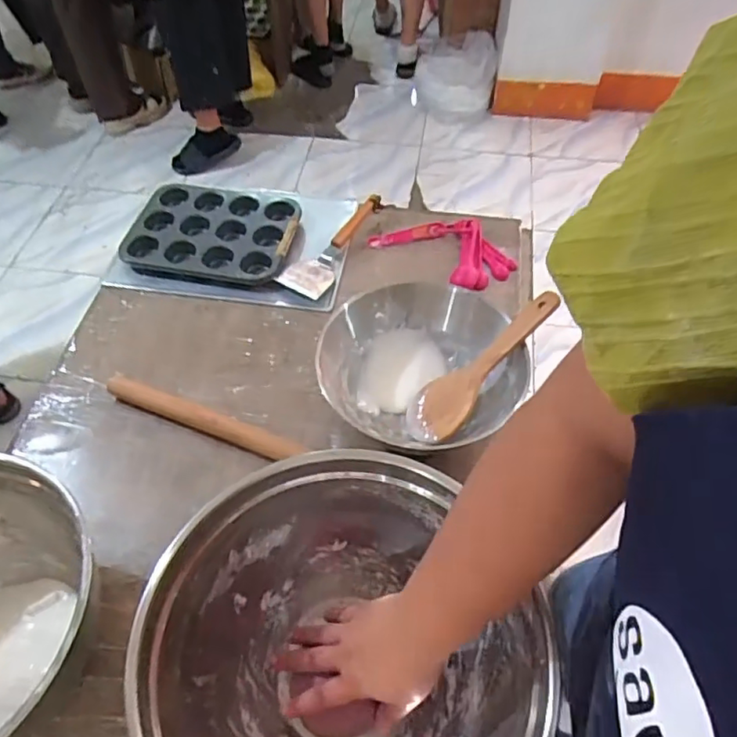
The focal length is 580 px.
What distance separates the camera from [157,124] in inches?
81.95

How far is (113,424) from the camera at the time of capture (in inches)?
28.36

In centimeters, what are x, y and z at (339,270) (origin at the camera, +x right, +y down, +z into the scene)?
(-4.5, -15.0, 89.1)

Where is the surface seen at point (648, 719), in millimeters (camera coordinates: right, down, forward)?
(94, 117, 188)

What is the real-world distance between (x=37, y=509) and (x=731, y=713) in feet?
1.903

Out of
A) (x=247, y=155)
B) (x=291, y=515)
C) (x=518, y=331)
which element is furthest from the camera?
(x=247, y=155)

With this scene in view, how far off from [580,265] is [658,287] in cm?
3.1

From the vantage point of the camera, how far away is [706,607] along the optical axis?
0.171 m

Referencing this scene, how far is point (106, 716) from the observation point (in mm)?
524

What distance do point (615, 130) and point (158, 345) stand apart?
1812 millimetres

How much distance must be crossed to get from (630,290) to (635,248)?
1.6cm

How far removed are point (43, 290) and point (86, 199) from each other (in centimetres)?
45.2

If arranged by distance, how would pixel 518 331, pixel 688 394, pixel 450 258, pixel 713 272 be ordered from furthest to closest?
pixel 450 258
pixel 518 331
pixel 688 394
pixel 713 272

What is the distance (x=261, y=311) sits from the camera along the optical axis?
0.828 metres

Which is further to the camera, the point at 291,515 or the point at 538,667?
the point at 291,515

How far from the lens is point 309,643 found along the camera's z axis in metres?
0.513

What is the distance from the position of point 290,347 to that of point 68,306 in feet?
3.792

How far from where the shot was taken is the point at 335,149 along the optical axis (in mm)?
2023

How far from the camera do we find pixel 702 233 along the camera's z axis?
201 millimetres

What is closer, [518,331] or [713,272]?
[713,272]

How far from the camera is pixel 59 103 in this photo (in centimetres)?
218.8

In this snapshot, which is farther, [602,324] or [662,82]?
[662,82]

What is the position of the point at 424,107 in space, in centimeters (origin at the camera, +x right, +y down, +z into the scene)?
(20.0, -94.1, 212.7)
